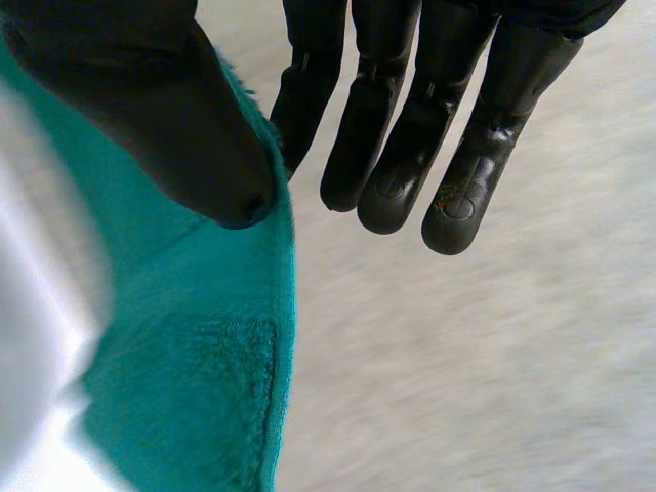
how far between pixel (302, 419) and pixel (302, 478)
In meters, please. Number only.
Answer:
0.085
Is pixel (80, 349) more distant from the camera than 0.2 m? True or false?
Answer:
True.
Depth of pixel (328, 472) from the viewer (meters)? Number only.
Answer:
0.573
What distance separates pixel (302, 419) from the camera (meters)? Number only.
Answer:
0.574
Depth reading at pixel (647, 185) (meters)? Number only.
Answer:
0.559
At what distance from the camera does pixel (543, 356) appear (meters)? Number only.
Answer:
0.566
Judging from the image, how far is pixel (328, 472) from pixel (647, 185) (meters)? Number only.
Answer:
0.605
Estimate how far from the lens pixel (302, 478) is. In meters, please. Number only.
Answer:
0.574
